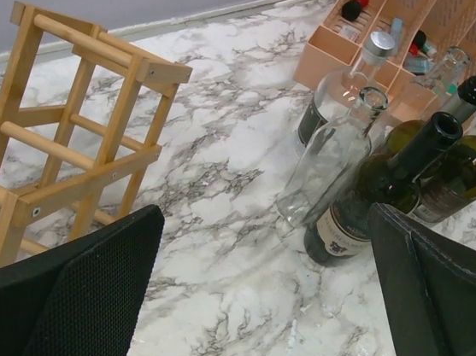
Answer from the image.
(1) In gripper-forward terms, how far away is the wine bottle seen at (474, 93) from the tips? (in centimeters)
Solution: Approx. 18.6 cm
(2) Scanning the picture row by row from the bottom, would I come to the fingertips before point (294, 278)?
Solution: No
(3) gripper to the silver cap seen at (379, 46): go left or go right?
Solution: Right
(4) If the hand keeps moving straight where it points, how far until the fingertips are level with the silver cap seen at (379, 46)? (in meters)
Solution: Approx. 0.299 m
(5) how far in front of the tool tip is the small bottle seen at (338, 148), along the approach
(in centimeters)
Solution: Approx. 18.4 cm
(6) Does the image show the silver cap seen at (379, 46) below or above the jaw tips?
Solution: Above
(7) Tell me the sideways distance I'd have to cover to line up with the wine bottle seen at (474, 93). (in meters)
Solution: 0.185 m right
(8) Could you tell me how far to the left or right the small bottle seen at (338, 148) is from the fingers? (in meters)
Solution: 0.068 m right
